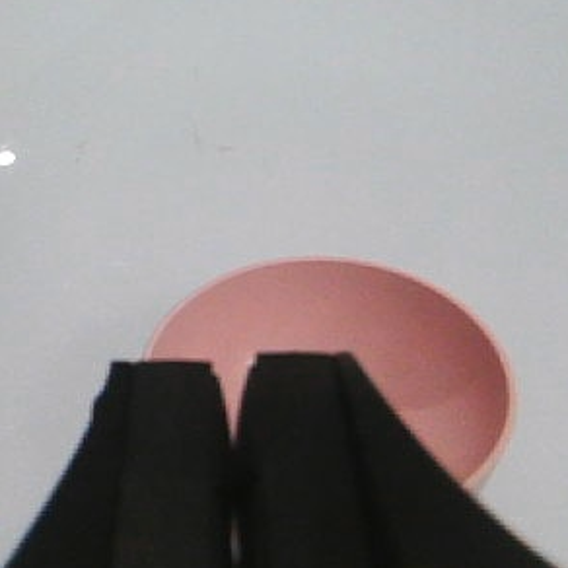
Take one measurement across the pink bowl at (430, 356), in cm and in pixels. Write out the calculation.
True span ≈ 13.0 cm
Edge pixels: (177, 307), (514, 401)
Span in the image = sqrt((514 - 177)^2 + (401 - 307)^2) = 350 px
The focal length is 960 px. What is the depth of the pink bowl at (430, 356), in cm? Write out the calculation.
Distance = focal length * true span / span in the image = 960 * 13.0 / 350 = 35.7 cm
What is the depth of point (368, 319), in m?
0.404
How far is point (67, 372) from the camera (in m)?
0.436
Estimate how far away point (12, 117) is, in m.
0.641
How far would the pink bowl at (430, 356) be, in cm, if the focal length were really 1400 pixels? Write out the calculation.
Distance = focal length * true span / span in the image = 1400 * 13.0 / 350 = 52.0 cm
